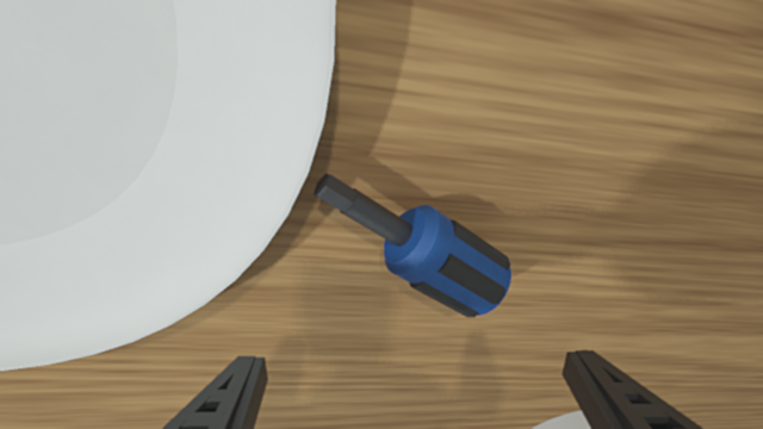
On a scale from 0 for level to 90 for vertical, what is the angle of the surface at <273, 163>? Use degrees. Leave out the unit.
31
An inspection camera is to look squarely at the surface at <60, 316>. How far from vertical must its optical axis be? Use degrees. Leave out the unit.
27
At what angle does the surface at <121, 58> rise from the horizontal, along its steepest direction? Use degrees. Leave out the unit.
0
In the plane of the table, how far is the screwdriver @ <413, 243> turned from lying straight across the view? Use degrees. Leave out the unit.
41
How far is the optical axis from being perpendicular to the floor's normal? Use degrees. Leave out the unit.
53
